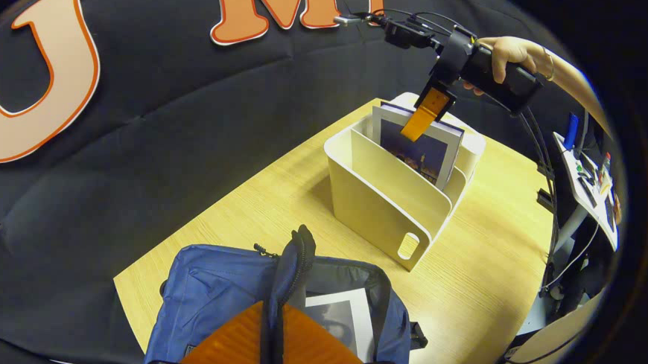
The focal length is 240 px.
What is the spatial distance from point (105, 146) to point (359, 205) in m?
0.433

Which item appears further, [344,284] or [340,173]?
[340,173]

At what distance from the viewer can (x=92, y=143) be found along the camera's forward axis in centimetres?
22.5

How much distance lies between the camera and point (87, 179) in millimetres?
239

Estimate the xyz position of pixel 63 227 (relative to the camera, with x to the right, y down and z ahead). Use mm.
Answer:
(-441, 74, 215)

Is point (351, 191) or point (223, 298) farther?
point (351, 191)

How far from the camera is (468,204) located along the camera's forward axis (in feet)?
1.672

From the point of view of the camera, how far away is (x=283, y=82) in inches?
18.98

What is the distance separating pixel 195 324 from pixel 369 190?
33.9cm

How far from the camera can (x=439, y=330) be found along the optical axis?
1.002ft

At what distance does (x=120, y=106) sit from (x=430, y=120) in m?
0.464

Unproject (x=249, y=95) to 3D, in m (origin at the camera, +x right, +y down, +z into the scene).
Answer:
(-0.136, -0.200, 0.431)

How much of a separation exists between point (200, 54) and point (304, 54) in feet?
0.845

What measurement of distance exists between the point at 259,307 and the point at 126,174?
36.4 cm

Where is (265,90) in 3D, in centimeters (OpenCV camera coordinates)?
(-11.0, -22.1, 45.5)

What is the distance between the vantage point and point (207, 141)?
413 mm

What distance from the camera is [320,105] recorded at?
25.25 inches

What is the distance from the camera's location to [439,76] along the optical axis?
28.0 centimetres

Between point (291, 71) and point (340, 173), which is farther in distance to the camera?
point (291, 71)

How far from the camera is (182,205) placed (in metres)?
0.441

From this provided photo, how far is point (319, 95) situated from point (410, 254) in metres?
0.489
